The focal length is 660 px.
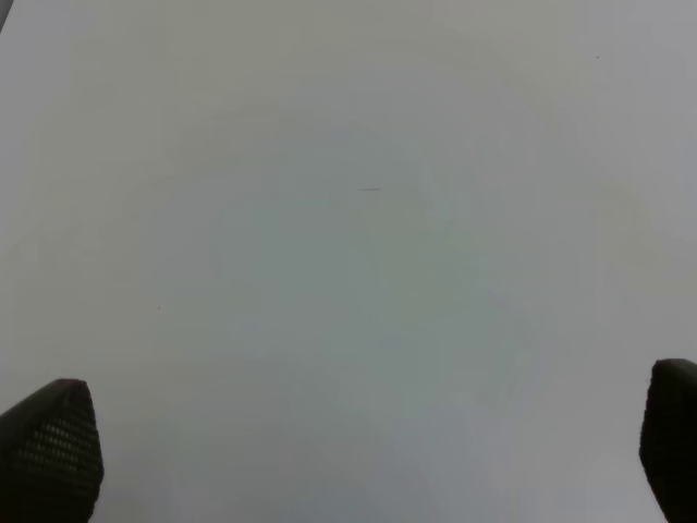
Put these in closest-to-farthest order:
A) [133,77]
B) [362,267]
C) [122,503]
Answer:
[122,503] < [362,267] < [133,77]

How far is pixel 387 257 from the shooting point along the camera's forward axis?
0.425 meters

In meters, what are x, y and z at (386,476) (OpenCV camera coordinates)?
(0.018, 0.112, 0.351)

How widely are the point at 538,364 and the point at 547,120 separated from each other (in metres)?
0.200

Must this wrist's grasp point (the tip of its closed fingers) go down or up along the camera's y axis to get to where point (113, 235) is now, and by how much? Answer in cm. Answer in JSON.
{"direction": "up", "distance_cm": 4.5}

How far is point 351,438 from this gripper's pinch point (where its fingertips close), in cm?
25.0

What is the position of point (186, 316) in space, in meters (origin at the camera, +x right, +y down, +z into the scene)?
(-0.098, 0.032, 0.397)

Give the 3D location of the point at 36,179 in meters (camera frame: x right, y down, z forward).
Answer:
(-0.211, -0.056, 0.449)

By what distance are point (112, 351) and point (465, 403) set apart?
0.203 meters

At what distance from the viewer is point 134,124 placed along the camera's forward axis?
479 millimetres

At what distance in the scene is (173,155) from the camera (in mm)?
465

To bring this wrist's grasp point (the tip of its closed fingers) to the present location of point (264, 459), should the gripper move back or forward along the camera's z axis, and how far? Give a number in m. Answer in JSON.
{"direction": "forward", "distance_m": 0.233}

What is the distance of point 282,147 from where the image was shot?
47.2 cm

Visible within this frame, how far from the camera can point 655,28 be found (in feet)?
1.828

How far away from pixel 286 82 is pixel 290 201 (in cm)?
11.4

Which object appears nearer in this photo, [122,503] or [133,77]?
[122,503]

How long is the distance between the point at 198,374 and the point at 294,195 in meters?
0.139

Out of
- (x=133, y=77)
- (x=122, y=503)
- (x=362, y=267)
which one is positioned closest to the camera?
(x=122, y=503)

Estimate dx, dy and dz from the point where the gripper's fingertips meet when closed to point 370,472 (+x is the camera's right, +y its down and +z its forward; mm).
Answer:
(6, 83, 232)

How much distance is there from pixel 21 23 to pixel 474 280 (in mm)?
412

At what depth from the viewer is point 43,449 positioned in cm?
10.0

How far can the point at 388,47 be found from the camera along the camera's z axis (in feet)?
1.749

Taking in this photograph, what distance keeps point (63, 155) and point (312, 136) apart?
0.171m

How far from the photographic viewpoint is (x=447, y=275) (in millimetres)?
420

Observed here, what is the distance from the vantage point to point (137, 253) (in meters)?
0.420

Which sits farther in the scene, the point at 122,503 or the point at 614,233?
the point at 614,233
